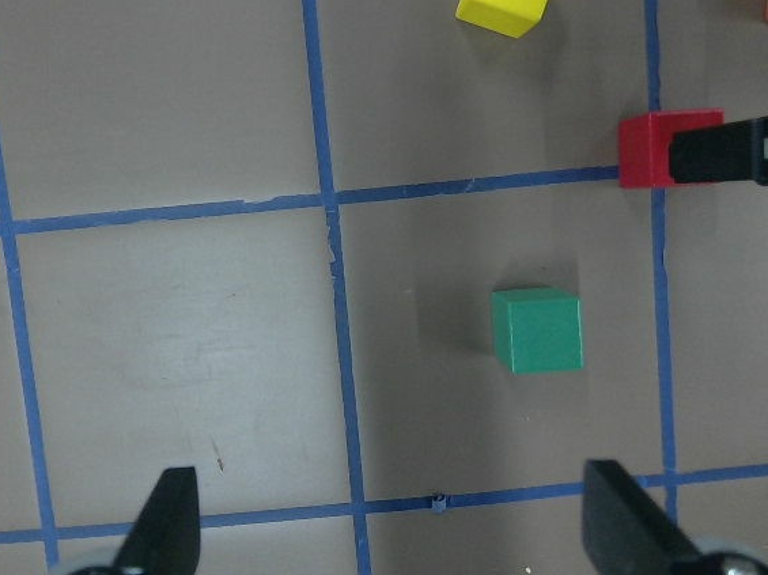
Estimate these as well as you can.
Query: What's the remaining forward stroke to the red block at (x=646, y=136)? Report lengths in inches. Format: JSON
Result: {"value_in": 10.6}
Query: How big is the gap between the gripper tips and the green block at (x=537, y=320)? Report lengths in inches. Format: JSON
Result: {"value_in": 11.5}
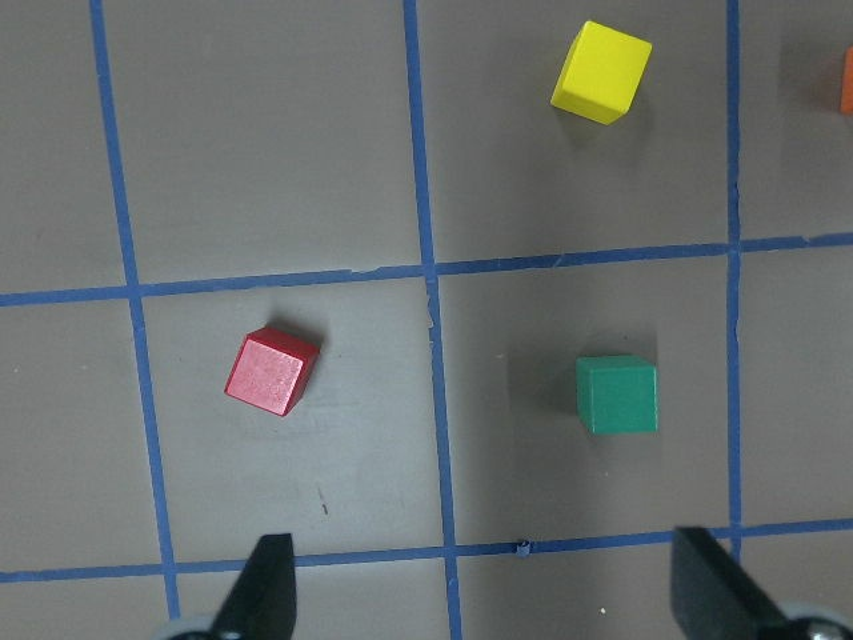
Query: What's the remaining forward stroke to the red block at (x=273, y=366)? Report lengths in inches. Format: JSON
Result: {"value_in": 11.7}
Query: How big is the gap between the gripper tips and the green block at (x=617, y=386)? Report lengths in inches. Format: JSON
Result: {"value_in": 12.7}
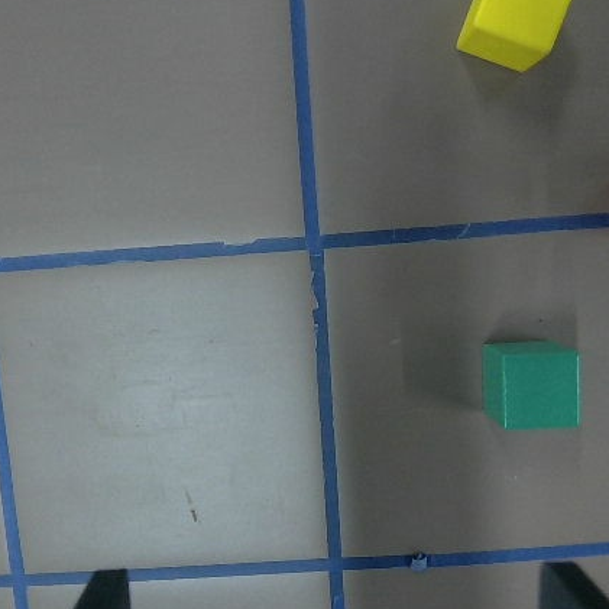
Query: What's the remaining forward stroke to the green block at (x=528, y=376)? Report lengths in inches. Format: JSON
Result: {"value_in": 10.6}
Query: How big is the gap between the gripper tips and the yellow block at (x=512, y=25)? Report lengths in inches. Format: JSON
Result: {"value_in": 14.2}
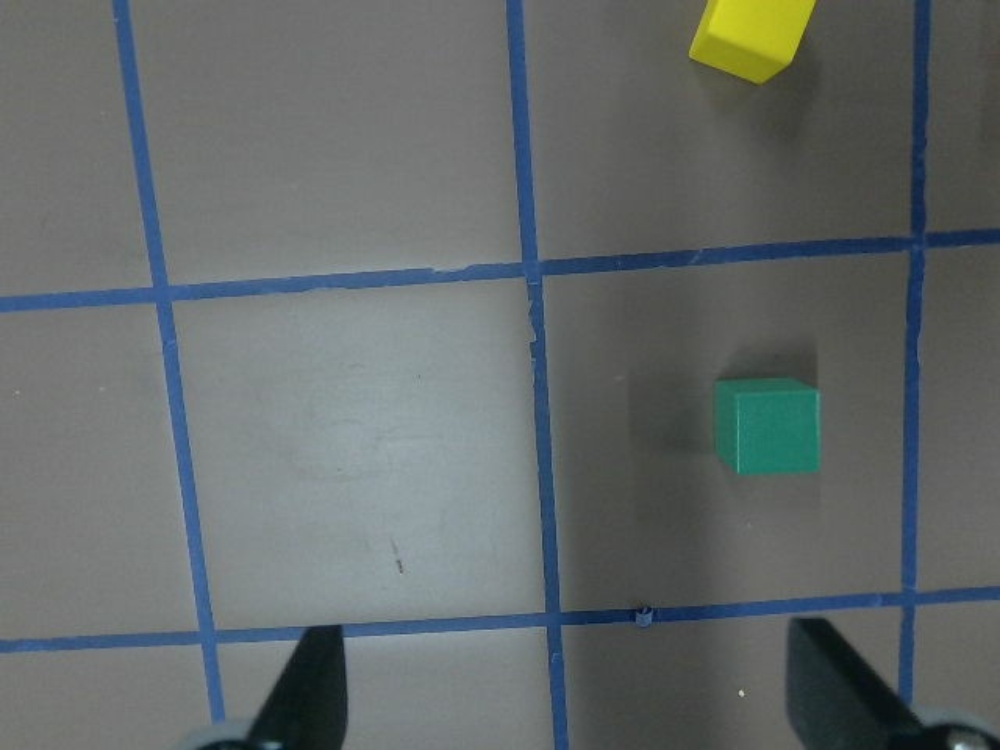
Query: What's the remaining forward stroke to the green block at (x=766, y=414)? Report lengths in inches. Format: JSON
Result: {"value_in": 10.5}
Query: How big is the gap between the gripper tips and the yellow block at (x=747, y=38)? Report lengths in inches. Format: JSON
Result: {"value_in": 13.9}
